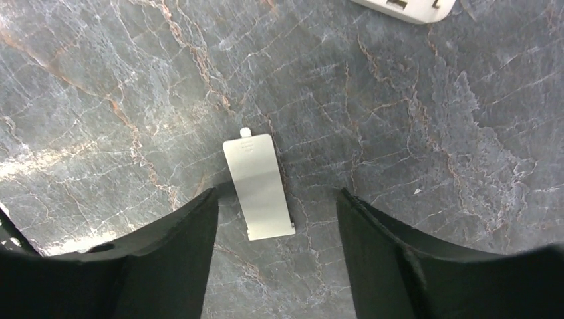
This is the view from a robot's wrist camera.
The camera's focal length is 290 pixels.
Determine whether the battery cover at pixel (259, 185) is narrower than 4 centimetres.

Yes

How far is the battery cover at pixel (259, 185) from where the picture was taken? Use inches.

Around 5.8 inches

